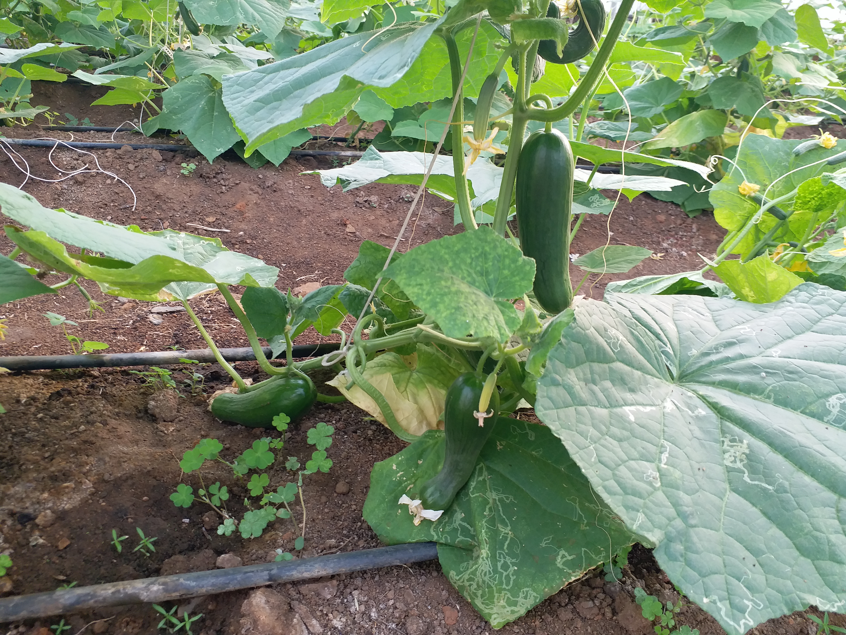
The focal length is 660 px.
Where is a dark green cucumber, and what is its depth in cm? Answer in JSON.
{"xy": [547, 215], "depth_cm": 54.1}
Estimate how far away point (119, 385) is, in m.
0.713
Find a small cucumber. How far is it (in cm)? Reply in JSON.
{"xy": [459, 439], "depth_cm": 52.7}
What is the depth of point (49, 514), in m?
0.544
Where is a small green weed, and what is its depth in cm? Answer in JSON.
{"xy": [258, 481], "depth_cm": 57.4}
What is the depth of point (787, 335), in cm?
52.5
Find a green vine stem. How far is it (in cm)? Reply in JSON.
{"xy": [458, 134], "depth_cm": 53.4}
